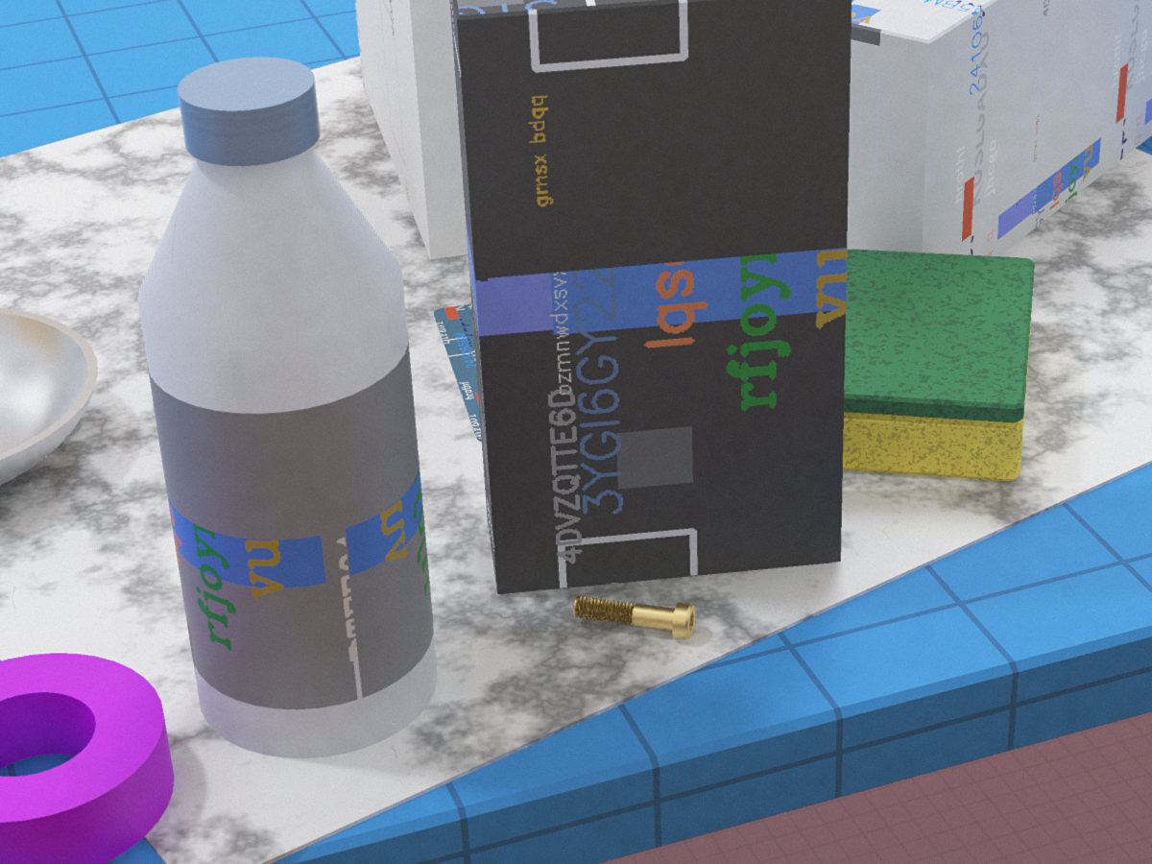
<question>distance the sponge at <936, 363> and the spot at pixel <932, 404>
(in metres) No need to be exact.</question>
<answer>0.02 m</answer>
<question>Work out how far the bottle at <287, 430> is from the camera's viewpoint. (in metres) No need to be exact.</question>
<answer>0.53 m</answer>
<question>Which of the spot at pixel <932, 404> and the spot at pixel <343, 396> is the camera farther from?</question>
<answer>The spot at pixel <932, 404></answer>
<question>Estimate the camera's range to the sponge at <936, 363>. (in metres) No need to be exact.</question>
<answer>0.68 m</answer>
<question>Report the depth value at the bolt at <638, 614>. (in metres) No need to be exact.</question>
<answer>0.62 m</answer>
